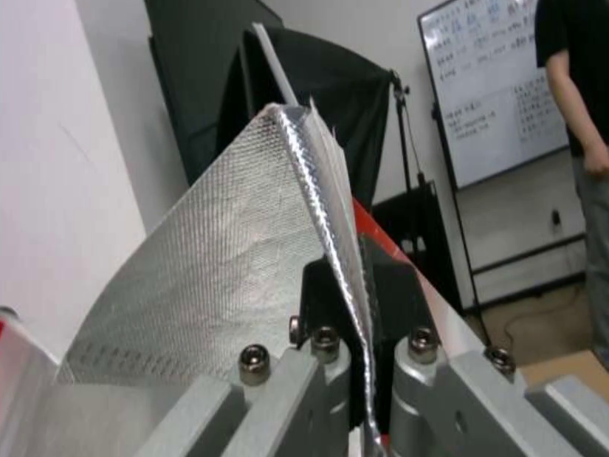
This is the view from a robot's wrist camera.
Seen from the camera, which is farther off, the point at (537,218) or the point at (181,21)?
the point at (537,218)
Would you say the point at (225,14) or the point at (514,224) is farther from the camera?
the point at (514,224)
Depth estimate for the point at (542,131), please. Report lengths in m.
2.10m
Tell me which of the point at (491,154) and the point at (15,300) is more distant from the lens.
the point at (491,154)
Judging from the image, how far is the point at (491,154) from the point at (15,300)? Report lengths in m.
2.37m
